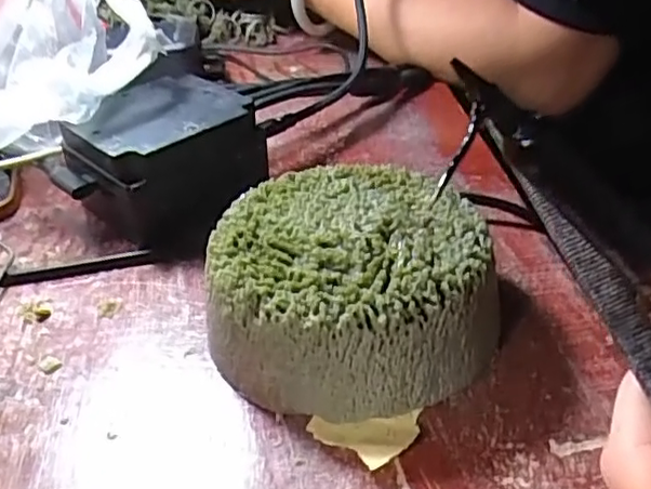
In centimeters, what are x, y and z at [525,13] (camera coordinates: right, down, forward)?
(12.4, -14.4, 41.9)

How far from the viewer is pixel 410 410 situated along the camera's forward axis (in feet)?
0.741

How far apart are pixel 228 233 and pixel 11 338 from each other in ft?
0.346

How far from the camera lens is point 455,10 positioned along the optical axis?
429mm

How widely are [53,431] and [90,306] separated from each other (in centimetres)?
6.7

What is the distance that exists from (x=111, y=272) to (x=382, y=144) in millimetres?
171

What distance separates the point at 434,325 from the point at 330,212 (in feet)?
0.199

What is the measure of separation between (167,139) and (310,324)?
0.136 meters

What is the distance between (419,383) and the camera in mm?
221

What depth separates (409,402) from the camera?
224 mm

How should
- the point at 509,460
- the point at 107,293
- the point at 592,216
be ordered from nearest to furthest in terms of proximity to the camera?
the point at 509,460 < the point at 107,293 < the point at 592,216

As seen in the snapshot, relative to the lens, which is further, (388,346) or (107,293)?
(107,293)

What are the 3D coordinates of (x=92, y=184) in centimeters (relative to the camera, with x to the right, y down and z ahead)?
(-11.2, -2.9, 32.2)

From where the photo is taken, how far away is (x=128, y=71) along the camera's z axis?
31.9 centimetres

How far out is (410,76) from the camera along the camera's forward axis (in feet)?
1.474

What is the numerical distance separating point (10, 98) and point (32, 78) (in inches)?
0.58

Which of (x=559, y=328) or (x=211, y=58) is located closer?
(x=559, y=328)

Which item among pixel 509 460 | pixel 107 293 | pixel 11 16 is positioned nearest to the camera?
pixel 509 460

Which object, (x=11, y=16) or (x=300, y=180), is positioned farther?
(x=11, y=16)

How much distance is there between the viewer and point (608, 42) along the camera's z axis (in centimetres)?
42.4

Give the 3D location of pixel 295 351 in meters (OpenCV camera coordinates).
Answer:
(-0.010, 0.034, 0.215)

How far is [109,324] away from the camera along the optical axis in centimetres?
27.7

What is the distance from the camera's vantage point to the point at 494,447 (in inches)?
8.43
